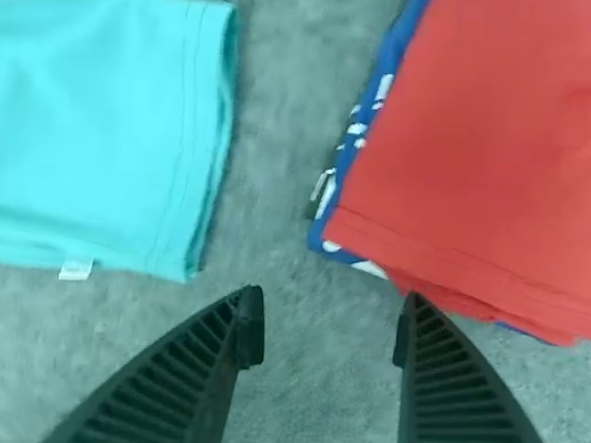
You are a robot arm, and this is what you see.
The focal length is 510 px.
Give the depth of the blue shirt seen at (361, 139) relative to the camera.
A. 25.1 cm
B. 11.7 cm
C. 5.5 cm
A
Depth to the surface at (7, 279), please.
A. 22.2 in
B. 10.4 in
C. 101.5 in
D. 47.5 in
B
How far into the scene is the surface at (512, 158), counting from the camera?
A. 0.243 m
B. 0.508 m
A
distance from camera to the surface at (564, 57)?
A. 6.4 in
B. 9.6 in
B
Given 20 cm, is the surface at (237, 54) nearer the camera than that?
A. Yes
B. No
B
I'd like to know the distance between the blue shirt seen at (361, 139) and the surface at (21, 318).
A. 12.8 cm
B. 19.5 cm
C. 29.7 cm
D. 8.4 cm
B
